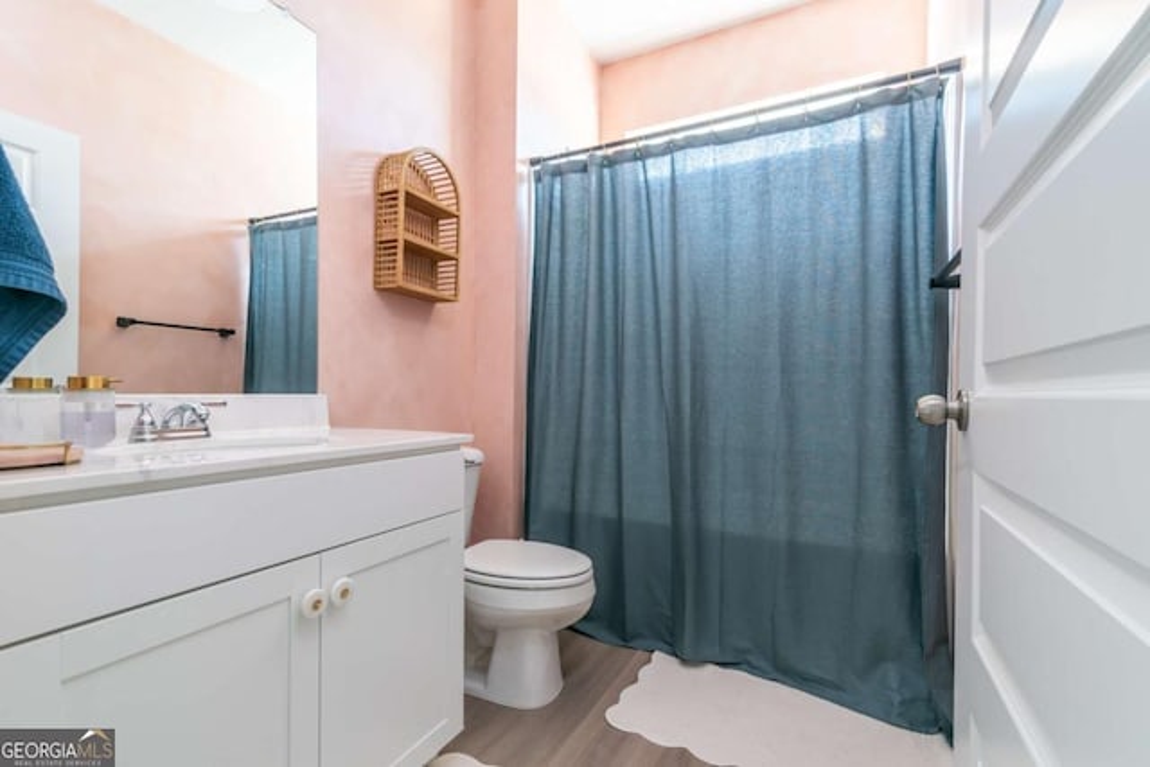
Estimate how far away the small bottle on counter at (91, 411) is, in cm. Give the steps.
Opposite edges: (88, 375), (88, 449)
Physical size ~ 13.4 cm
Apparent size = 449 - 375 = 74 px
Focal length ~ 530 px
Depth = focal length * physical size / apparent size = 530 * 13.4 / 74 = 96.0 cm
